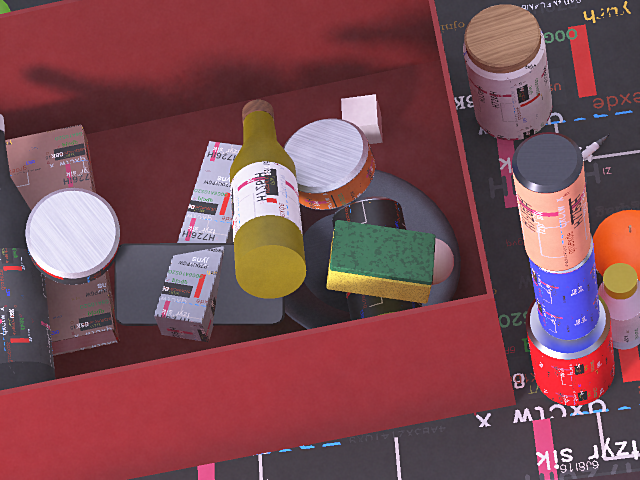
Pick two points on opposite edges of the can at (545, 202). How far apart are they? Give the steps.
Real size ≈ 5.1 cm
Endpoints: (518, 205), (586, 198)
Apparent size = √((586 − 518)² + (205 − 198)²) = 68 px
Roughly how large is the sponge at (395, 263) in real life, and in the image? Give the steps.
Real size ≈ 9.1 cm
Endpoints: (330, 254), (433, 269)
Apparent size = √((433 − 330)² + (269 − 254)²) = 104 px
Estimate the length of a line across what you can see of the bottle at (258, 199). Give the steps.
Real size ≈ 6.0 cm
Endpoints: (231, 201), (298, 197)
Apparent size = √((298 − 231)² + (201 − 197)²) = 67 px
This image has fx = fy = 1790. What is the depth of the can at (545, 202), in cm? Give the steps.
Depth = focal length × real size / apparent size = 1790 × 5.1 / 68 = 134.2 cm
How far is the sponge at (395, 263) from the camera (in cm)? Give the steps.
Depth = focal length × real size / apparent size = 1790 × 9.1 / 104 = 156.6 cm
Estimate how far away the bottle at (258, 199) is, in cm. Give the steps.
Depth = focal length × real size / apparent size = 1790 × 6.0 / 67 = 160.3 cm
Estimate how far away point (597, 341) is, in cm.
155.0
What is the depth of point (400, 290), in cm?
154.4
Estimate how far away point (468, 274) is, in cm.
172.4
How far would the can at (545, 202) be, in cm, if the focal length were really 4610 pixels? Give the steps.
Depth = focal length × real size / apparent size = 4610 × 5.1 / 68 = 345.8 cm
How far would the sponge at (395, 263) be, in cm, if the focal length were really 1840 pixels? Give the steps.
Depth = focal length × real size / apparent size = 1840 × 9.1 / 104 = 161.0 cm
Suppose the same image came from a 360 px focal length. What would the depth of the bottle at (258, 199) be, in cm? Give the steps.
Depth = focal length × real size / apparent size = 360 × 6.0 / 67 = 32.2 cm
